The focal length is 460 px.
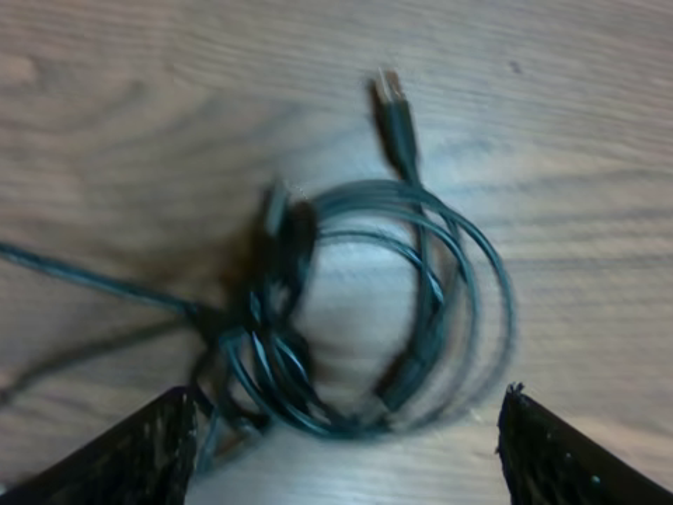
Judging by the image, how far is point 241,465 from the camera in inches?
7.59

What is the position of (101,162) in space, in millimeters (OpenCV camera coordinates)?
(-93, -36, 184)

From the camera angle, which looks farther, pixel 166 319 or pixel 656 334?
pixel 656 334

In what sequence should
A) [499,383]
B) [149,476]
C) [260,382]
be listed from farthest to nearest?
[499,383]
[260,382]
[149,476]

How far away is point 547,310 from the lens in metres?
0.204

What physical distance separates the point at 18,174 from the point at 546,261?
223 millimetres

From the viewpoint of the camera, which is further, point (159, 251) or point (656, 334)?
point (656, 334)

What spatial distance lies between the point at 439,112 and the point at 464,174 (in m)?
0.029

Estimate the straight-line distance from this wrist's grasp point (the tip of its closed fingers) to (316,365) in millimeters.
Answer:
101

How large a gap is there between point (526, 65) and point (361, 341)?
0.143 meters

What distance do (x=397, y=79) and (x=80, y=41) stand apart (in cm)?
12.8

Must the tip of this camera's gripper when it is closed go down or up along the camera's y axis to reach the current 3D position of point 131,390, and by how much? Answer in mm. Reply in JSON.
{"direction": "down", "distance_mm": 22}

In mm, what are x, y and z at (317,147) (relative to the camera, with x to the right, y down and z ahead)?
(-8, -44, 192)

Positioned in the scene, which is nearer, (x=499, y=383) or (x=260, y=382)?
(x=260, y=382)

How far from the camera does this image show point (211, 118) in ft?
0.615

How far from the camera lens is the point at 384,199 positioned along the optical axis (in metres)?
0.194

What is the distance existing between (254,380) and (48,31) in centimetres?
16.0

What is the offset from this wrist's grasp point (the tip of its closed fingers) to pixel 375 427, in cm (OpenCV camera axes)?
(1.4, 4.2, 10.1)

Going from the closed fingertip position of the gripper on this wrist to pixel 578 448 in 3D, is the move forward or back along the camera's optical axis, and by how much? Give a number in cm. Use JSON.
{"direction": "back", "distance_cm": 2.8}

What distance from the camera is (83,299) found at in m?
0.184

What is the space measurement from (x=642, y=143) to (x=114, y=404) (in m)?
0.260

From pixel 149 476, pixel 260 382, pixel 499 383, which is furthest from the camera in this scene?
pixel 499 383

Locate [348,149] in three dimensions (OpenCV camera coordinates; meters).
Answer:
(0.005, -0.044, 0.193)

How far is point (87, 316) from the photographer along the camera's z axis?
0.185 m

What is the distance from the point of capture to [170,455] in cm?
8.3

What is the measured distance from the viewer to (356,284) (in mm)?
195

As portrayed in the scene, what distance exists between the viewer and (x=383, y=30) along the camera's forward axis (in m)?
0.193
